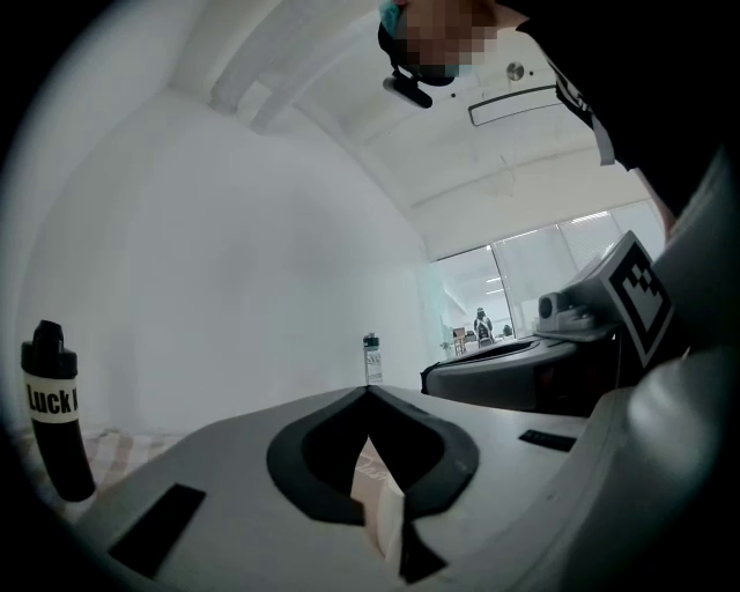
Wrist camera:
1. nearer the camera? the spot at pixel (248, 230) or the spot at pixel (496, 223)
the spot at pixel (248, 230)
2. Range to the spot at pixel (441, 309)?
2.4 m
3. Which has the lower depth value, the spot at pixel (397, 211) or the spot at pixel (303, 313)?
the spot at pixel (303, 313)
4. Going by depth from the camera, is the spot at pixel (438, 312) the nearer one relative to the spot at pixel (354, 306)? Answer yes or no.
no
